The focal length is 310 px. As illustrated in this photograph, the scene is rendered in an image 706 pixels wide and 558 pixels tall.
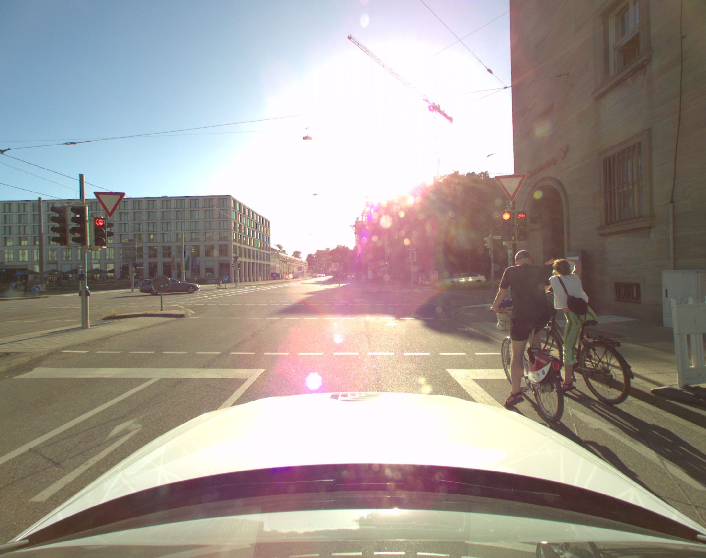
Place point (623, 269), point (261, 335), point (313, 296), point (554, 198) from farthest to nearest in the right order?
point (313, 296) > point (554, 198) > point (623, 269) > point (261, 335)

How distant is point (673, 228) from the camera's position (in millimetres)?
7316

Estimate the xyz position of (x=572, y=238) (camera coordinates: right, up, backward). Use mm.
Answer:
(7462, 1375, -10702)

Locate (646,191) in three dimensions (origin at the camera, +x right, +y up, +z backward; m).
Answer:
(7.39, 2.19, -7.92)

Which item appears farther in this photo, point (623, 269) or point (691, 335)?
point (623, 269)

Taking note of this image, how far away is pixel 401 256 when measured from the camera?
157ft

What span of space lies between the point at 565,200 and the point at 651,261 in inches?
149

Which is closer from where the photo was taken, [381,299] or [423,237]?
[381,299]

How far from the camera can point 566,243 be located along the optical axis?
1100 centimetres

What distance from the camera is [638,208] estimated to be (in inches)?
320

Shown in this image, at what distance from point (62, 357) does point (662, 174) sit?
13728 millimetres

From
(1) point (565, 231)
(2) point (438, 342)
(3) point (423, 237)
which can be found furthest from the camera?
(3) point (423, 237)

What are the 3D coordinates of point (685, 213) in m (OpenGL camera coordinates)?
(7.47, 1.46, -7.07)

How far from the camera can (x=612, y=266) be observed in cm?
913

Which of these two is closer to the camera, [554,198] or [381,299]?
[554,198]

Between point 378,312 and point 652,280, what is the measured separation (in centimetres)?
828

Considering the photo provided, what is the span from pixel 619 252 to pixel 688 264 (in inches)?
73.5

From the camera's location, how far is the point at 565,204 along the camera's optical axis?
1097cm

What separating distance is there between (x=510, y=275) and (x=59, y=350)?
28.4ft

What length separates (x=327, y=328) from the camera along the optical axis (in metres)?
9.17

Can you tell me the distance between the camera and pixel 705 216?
6644mm

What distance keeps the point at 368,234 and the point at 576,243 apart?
38.9m

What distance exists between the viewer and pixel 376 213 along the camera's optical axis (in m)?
48.6
